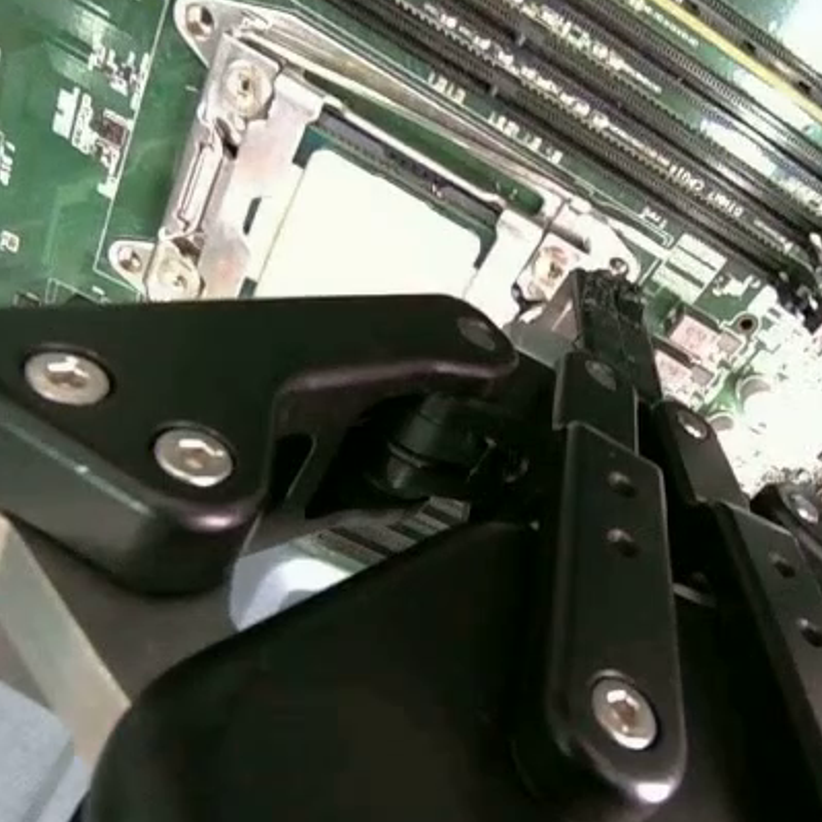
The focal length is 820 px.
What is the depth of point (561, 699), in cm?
6.6
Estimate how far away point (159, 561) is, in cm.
7.1
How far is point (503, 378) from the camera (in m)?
0.116
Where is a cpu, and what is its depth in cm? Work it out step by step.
Position in the image: (373, 231)
Edge pixels: (286, 219), (463, 286)
Apparent span = √((463 − 286)² + (286 − 219)²) = 189 px
Real span ≈ 3.9 cm
Depth = focal length × real span ÷ apparent span = 820 × 3.9 ÷ 189 = 16.9 cm
